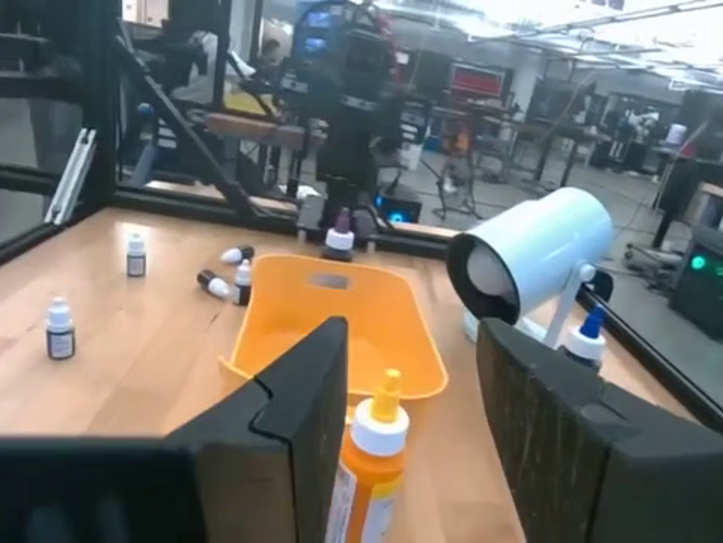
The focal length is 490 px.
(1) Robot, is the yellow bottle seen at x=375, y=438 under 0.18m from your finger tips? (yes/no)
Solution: yes
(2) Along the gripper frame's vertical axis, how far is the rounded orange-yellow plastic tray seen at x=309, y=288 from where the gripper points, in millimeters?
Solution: down: 117mm
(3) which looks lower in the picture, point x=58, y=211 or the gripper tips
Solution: the gripper tips
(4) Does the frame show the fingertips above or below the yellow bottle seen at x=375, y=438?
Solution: above
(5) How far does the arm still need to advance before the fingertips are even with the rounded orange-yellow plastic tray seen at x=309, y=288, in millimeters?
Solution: 317mm
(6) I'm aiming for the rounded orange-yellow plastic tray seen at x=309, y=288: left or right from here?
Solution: left
